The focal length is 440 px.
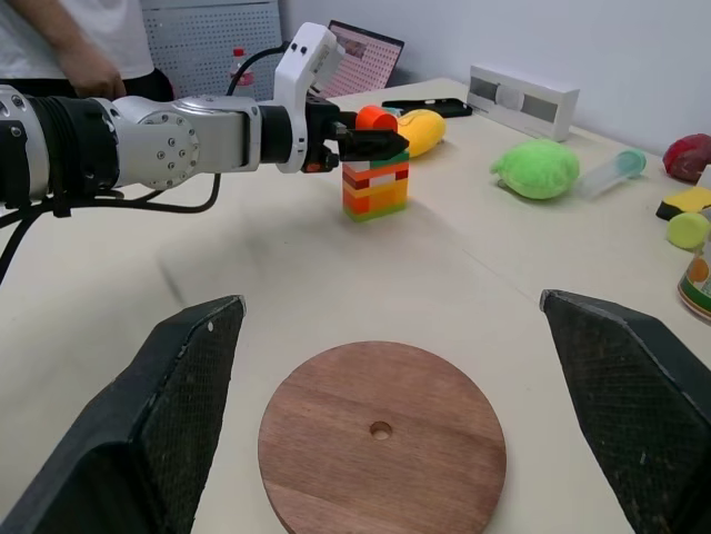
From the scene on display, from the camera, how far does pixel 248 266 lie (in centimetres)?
39.8

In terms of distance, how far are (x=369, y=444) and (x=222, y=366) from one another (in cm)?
18.5

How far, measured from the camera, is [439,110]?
29.42 inches

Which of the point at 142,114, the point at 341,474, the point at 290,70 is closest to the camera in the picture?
the point at 341,474

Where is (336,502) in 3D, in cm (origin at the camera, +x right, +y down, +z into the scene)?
(-0.9, 12.1, 22.3)

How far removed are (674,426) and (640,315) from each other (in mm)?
22

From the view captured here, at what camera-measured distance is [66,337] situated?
32.7cm

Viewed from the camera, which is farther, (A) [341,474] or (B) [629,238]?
(B) [629,238]

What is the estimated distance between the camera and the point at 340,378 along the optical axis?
28.4 centimetres

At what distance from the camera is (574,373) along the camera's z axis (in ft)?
0.289

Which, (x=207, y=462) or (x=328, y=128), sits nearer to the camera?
(x=207, y=462)

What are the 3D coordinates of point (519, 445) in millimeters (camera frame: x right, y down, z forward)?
(101, 108, 263)

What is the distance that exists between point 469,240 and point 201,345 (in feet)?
1.286

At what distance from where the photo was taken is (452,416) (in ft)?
0.860

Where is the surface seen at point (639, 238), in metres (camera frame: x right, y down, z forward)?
(0.300, -0.031, 0.451)

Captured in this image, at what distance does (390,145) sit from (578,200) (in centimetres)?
25.0

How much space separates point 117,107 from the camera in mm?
292

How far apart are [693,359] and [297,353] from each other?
0.271m

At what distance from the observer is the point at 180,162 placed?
317 mm

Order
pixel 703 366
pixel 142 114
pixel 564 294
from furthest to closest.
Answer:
pixel 142 114 > pixel 564 294 > pixel 703 366

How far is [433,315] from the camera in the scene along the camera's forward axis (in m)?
0.351
